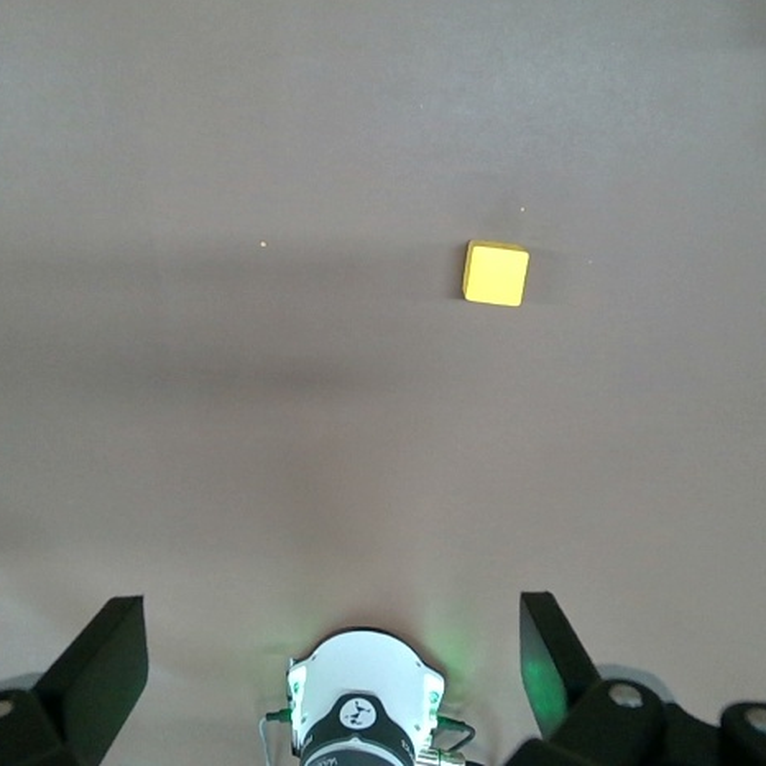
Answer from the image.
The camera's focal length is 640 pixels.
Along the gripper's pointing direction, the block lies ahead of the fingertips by 41.5 cm.
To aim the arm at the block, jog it 12.3 cm right and 10.2 cm up.
